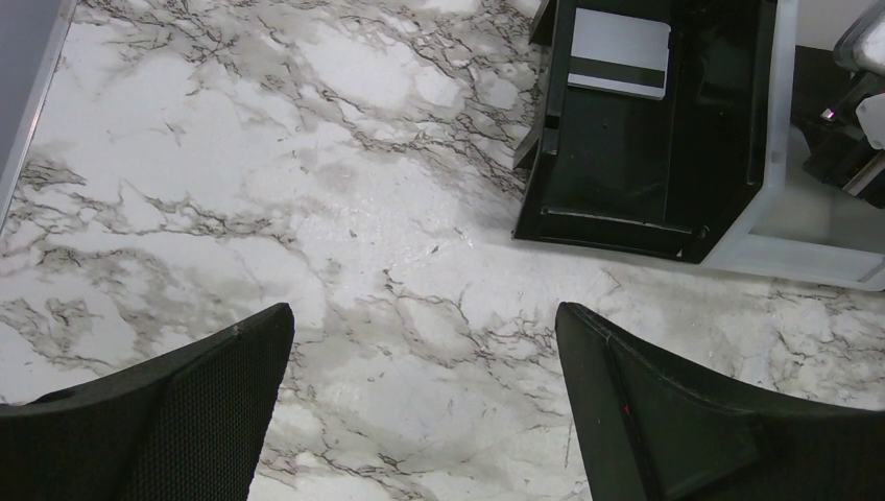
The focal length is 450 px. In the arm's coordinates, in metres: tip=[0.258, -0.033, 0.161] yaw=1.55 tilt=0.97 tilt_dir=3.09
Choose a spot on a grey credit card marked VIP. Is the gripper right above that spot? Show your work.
Grey credit card marked VIP: at (619, 63)
Where the gripper would land: (422, 305)
Offset right in the picture ~ 0.136 m
Offset up in the picture ~ 0.166 m
Picture right, in the arm's axes = (cos(yaw), sin(yaw)) = (cos(1.55), sin(1.55)) = (0.021, 1.000)
Picture up, in the arm's axes = (-sin(yaw), cos(yaw)) = (-1.000, 0.021)
Move = offset right * picture right + offset up * picture up = 0.136 * (0.021, 1.000) + 0.166 * (-1.000, 0.021) = (-0.163, 0.139) m
Target = tip + move = (0.258, -0.033) + (-0.163, 0.139) = (0.095, 0.106) m
Length of the move = sqrt((-0.163)**2 + 0.139**2) = 0.214 m
Lined up (within 0.02 m)? 0.214 >= 0.02, so no
